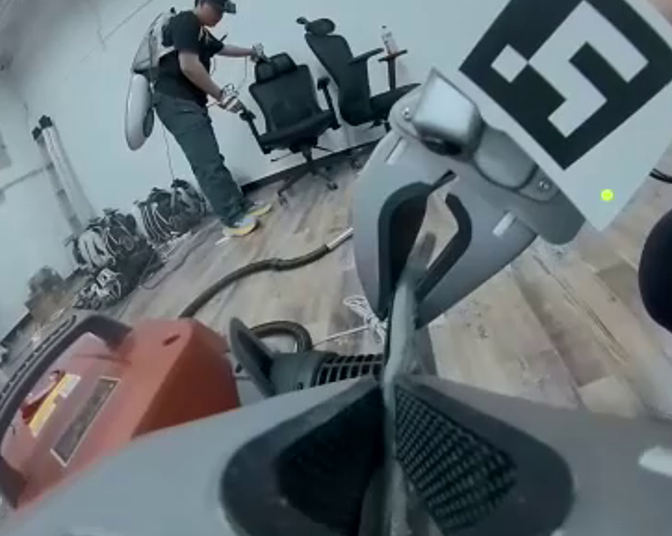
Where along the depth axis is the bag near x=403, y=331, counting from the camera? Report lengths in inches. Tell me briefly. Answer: Measured from the camera, the bag near x=403, y=331 is 6.2 inches away.
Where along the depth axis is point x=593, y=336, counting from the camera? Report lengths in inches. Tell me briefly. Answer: Measured from the camera, point x=593, y=336 is 16.7 inches away.
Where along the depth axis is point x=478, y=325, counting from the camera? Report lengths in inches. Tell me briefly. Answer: Measured from the camera, point x=478, y=325 is 23.0 inches away.
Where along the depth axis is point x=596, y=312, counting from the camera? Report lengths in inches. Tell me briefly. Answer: Measured from the camera, point x=596, y=312 is 17.9 inches away.
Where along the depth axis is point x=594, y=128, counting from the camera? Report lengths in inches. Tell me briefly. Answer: Measured from the camera, point x=594, y=128 is 2.6 inches away.
